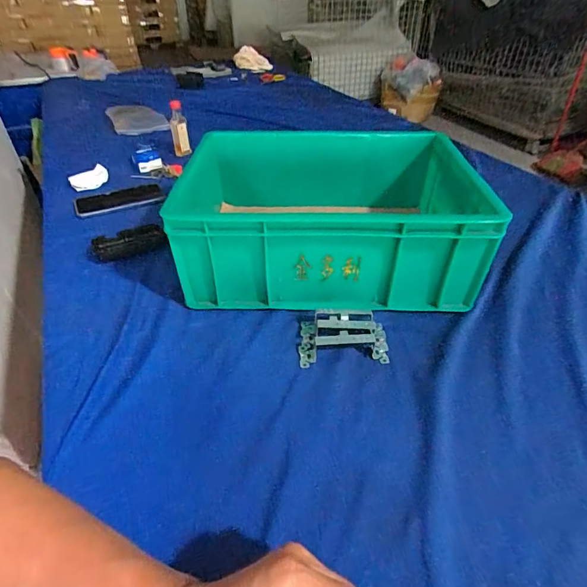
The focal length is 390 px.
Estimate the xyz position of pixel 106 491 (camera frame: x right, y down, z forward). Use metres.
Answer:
(-0.167, 0.176, 0.345)

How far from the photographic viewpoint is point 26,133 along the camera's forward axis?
1.601m

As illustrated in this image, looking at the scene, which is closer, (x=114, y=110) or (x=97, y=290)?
(x=97, y=290)

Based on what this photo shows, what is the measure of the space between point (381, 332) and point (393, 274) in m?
0.075

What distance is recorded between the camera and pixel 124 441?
383 mm

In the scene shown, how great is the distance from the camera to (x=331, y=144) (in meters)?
0.649

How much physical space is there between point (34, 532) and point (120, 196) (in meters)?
0.650

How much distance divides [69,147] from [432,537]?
1.236 metres

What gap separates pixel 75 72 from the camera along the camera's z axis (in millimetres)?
1577

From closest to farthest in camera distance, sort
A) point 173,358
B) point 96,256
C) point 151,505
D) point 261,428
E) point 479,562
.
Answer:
point 479,562 < point 151,505 < point 261,428 < point 173,358 < point 96,256

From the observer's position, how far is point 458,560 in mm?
305

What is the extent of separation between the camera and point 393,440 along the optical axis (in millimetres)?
387

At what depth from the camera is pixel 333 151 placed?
0.656 m

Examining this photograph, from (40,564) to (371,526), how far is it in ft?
0.792

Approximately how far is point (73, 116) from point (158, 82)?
1.456 ft

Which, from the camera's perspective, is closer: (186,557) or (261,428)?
(186,557)

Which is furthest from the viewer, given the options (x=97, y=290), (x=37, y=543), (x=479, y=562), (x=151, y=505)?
(x=97, y=290)

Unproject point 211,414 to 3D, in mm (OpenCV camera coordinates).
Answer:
(-87, 129, 414)

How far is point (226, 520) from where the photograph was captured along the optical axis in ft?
1.082

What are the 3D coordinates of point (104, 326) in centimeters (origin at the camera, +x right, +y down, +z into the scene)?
(-24.1, 4.2, 49.4)

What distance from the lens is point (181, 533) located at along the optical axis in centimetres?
32.1

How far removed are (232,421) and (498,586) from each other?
26.2 cm
